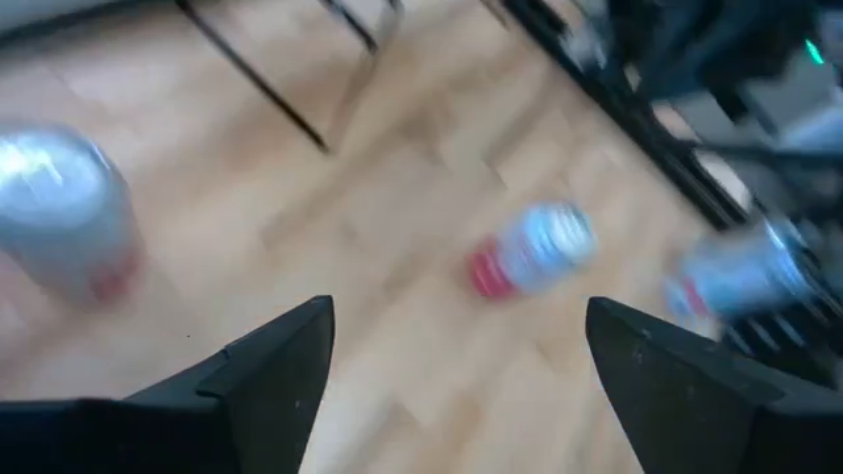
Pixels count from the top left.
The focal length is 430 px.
Input: The gripper tips — how far from the can @ (69, 225) in mm? Tell me briefly.
Output: Estimated at 211 millimeters.
